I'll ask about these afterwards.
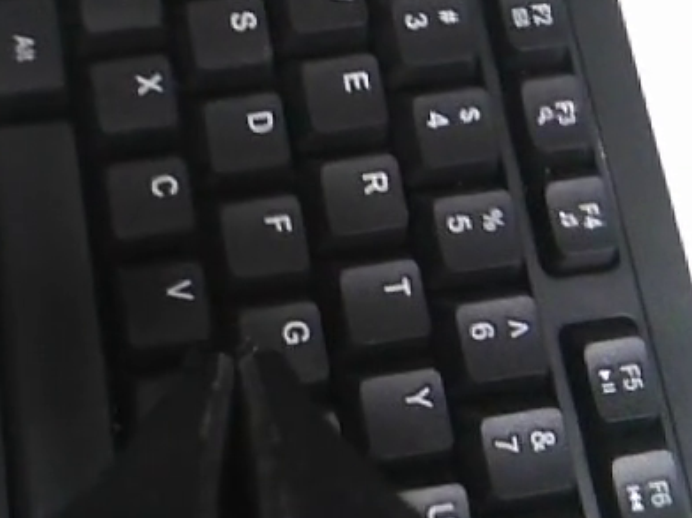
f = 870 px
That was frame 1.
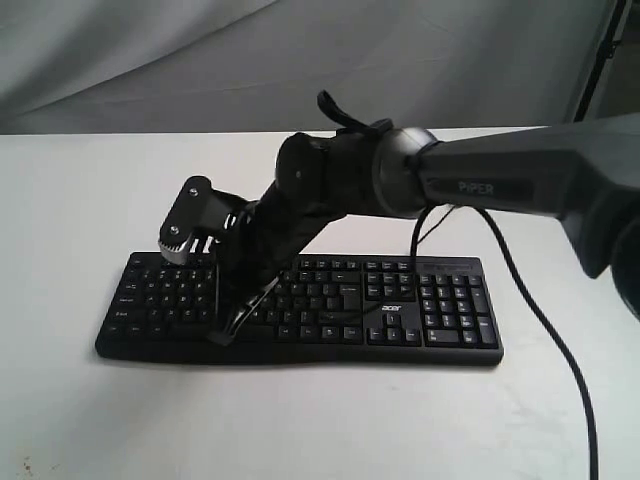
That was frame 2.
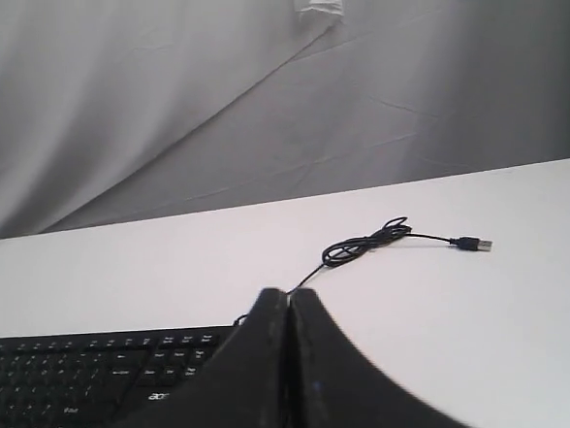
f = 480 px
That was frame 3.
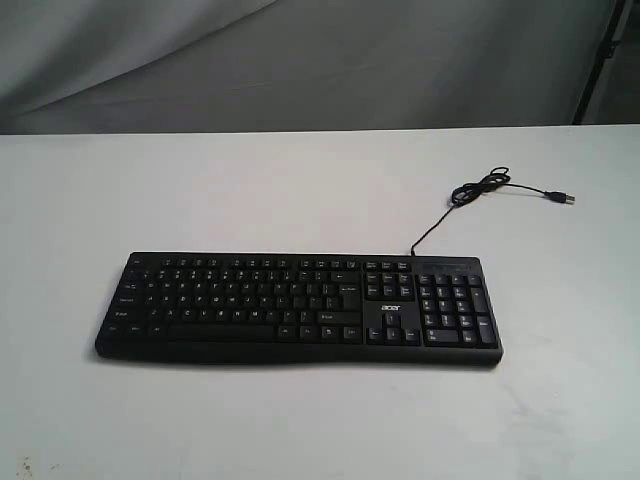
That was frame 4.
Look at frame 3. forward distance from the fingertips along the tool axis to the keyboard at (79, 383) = 9 in
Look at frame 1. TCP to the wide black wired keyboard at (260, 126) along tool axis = 2 in
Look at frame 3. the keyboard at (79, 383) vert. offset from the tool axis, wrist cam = Down: 8 in
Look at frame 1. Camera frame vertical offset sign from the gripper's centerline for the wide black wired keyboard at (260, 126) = Up
